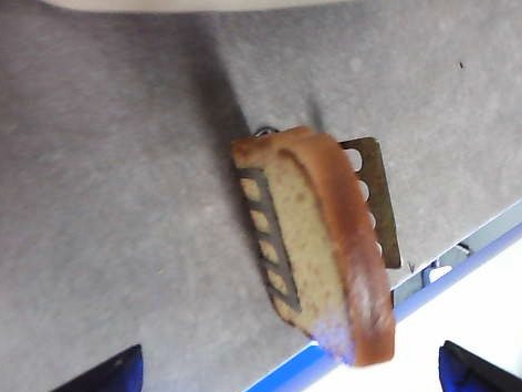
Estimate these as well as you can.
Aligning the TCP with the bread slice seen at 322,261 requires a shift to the right.
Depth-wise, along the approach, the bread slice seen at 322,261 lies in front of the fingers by 0.087m.
